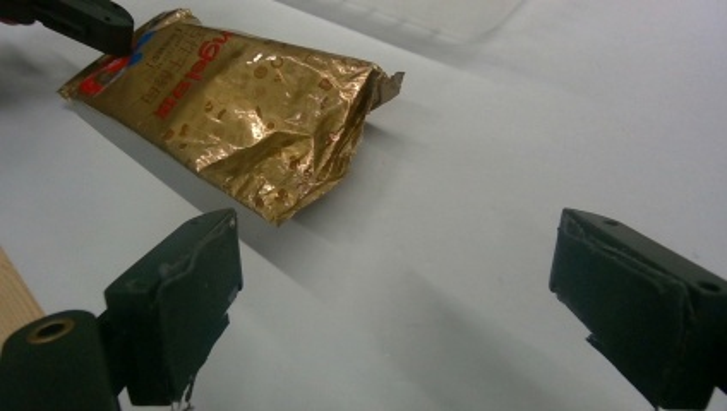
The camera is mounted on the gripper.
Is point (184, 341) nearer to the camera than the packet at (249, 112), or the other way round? point (184, 341)
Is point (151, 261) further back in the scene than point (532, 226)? no
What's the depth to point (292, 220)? 16.9 centimeters
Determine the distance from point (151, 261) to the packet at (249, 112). 11.1 centimeters
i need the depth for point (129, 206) 18.1 centimeters
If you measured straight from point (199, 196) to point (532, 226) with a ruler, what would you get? 15.4 centimeters
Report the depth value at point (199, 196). 18.1 centimeters
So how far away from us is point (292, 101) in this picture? 16.6 centimeters
